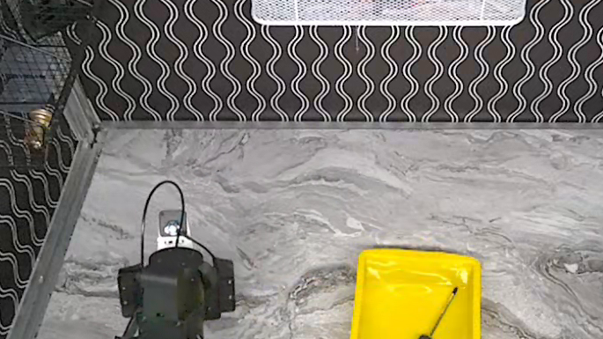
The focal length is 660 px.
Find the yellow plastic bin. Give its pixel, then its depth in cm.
(400, 297), 100.5 cm
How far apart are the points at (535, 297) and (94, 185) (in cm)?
76.7
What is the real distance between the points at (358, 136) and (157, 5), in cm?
40.9
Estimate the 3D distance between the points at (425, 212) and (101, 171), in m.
0.58
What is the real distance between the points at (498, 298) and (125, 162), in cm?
69.2
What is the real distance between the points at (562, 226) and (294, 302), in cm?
45.8
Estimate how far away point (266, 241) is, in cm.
106.8
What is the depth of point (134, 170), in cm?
116.7
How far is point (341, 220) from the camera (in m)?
1.09
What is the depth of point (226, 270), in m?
0.84
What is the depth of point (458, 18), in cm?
93.3
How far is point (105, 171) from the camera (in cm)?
116.3
